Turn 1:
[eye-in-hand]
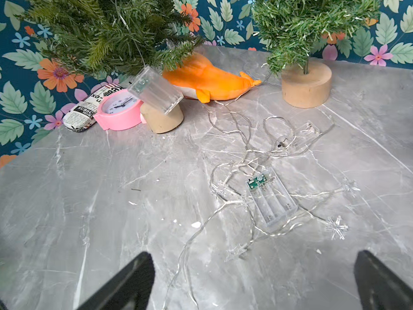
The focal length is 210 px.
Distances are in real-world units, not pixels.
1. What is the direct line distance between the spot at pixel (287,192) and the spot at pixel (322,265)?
104mm
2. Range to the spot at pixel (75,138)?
568mm
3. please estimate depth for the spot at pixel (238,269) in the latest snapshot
277mm
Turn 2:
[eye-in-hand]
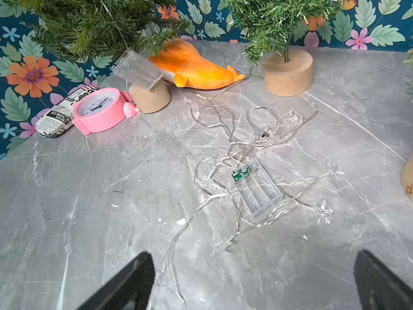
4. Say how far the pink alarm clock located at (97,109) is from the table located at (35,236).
261mm
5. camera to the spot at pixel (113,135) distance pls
511mm
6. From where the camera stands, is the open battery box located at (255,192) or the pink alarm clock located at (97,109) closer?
The open battery box
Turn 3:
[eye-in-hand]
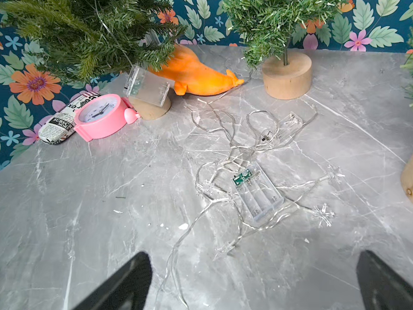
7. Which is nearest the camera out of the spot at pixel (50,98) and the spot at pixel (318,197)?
The spot at pixel (318,197)
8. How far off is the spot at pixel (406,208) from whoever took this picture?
235mm
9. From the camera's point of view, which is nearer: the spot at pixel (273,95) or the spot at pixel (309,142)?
The spot at pixel (309,142)
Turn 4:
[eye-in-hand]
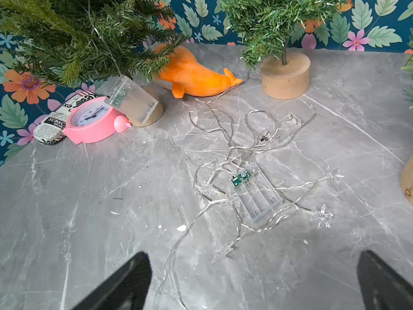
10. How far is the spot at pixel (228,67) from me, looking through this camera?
571mm
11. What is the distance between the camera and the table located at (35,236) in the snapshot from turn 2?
400mm
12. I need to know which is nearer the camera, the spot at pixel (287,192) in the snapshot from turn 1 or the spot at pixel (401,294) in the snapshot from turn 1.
The spot at pixel (401,294) in the snapshot from turn 1
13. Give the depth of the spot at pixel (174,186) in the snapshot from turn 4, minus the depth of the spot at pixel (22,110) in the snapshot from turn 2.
-258mm
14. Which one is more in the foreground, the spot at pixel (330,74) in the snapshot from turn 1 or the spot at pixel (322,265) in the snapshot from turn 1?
The spot at pixel (322,265) in the snapshot from turn 1
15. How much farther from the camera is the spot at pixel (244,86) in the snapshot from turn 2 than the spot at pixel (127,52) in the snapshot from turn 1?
109mm
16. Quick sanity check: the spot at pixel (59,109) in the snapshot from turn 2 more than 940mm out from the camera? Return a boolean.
False
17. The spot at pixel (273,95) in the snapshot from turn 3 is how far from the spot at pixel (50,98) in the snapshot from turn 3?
612mm
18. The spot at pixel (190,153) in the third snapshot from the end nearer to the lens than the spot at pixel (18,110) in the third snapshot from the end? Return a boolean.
True
